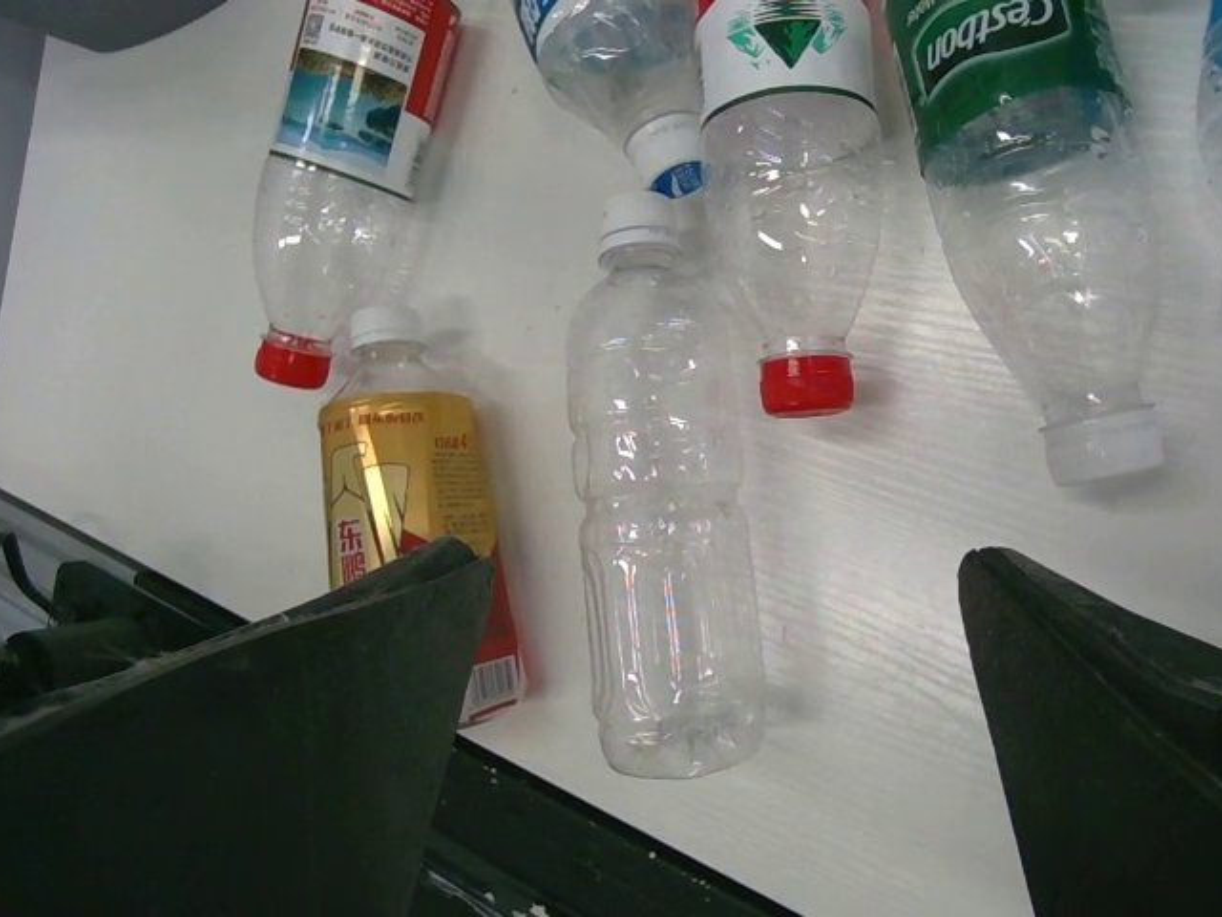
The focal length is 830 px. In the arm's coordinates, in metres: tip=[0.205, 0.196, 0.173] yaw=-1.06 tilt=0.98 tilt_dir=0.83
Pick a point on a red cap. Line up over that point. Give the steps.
Red cap: pixel (804, 386)
Going straight down, the gripper lands at: (921, 519)
Error right in the image ≈ -0.031 m
Error up in the image ≈ 0.046 m
Image right, in the arm's axes = (cos(yaw), sin(yaw)) = (cos(-1.06), sin(-1.06)) = (0.489, -0.872)
Image up, in the arm's axes = (-sin(yaw), cos(yaw)) = (0.872, 0.489)
Move = error right × image right + error up × image up = -0.031 × (0.489, -0.872) + 0.046 × (0.872, 0.489) = (0.025, 0.050) m
Goal = tip + move = (0.205, 0.196) + (0.025, 0.050) = (0.230, 0.246) m
Distance to move = √(0.025² + 0.050²) = 0.056 m
Lined up before the move (within 0.02 m)? 0.056 ≥ 0.02, so no
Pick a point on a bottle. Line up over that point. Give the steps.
Bottle: pixel (671, 600)
Going straight down, the gripper lands at: (921, 519)
Error right in the image ≈ -0.073 m
Error up in the image ≈ -0.027 m
Image right, in the arm's axes = (cos(yaw), sin(yaw)) = (cos(-1.06), sin(-1.06)) = (0.489, -0.872)
Image up, in the arm's axes = (-sin(yaw), cos(yaw)) = (0.872, 0.489)
Move = error right × image right + error up × image up = -0.073 × (0.489, -0.872) + (-0.027) × (0.872, 0.489) = (-0.059, 0.050) m
Goal = tip + move = (0.205, 0.196) + (-0.059, 0.050) = (0.146, 0.246) m
Distance to move = √((-0.059)² + 0.050²) = 0.077 m
Lined up before the move (within 0.02 m)? 0.077 ≥ 0.02, so no
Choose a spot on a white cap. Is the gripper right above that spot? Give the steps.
White cap: pixel (1102, 447)
Going straight down, the gripper lands at: (921, 519)
Error right in the image ≈ 0.062 m
Error up in the image ≈ 0.024 m
Image right, in the arm's axes = (cos(yaw), sin(yaw)) = (cos(-1.06), sin(-1.06)) = (0.489, -0.872)
Image up, in the arm's axes = (-sin(yaw), cos(yaw)) = (0.872, 0.489)
Move = error right × image right + error up × image up = 0.062 × (0.489, -0.872) + 0.024 × (0.872, 0.489) = (0.051, -0.042) m
Goal = tip + move = (0.205, 0.196) + (0.051, -0.042) = (0.256, 0.154) m
Distance to move = √(0.051² + (-0.042)²) = 0.066 m
Lined up (within 0.02 m)? 0.066 ≥ 0.02, so no
